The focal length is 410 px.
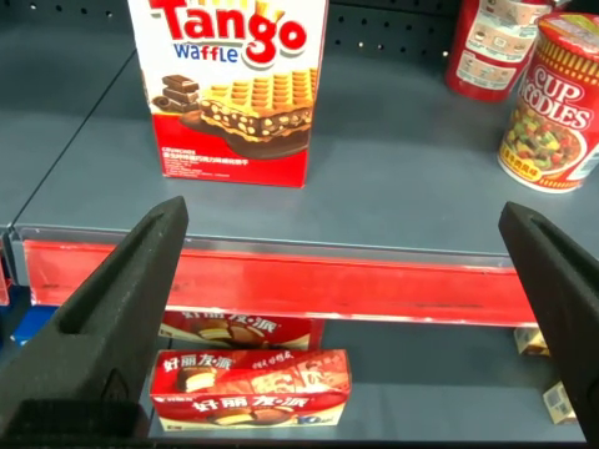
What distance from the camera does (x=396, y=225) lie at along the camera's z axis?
0.909ft

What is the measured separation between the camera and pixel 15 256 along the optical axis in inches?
9.73

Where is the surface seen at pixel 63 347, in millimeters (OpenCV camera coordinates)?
(-40, 21, 71)

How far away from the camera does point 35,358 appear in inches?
2.71

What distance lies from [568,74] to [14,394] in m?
0.317

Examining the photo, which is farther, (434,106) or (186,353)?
(186,353)

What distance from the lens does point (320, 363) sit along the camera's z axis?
1.829 ft

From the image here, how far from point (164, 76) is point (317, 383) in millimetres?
435

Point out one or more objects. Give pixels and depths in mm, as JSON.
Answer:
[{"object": "waffle box", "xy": [232, 81], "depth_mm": 246}]

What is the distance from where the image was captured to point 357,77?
440mm

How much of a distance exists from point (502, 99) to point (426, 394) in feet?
1.608

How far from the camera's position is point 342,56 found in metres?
0.478

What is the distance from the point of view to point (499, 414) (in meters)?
0.667

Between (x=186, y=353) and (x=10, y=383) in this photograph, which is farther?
(x=186, y=353)

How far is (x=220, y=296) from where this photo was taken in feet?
0.868

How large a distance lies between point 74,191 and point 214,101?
4.41 inches

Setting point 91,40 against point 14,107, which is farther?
point 91,40

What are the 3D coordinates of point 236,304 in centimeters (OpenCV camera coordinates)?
(-4.1, 5.2, 26.8)
